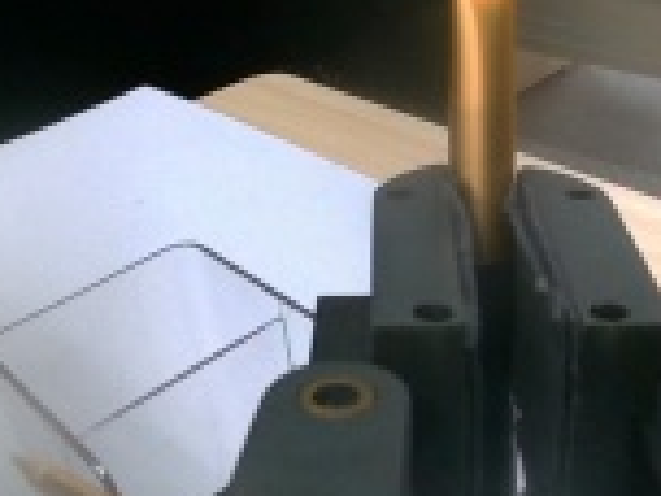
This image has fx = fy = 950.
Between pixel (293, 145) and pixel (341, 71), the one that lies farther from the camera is pixel (341, 71).
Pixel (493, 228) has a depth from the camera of 0.090 m.
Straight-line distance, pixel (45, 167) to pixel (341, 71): 0.750 m.
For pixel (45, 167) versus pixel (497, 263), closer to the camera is pixel (497, 263).
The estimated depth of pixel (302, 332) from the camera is 0.231 m.
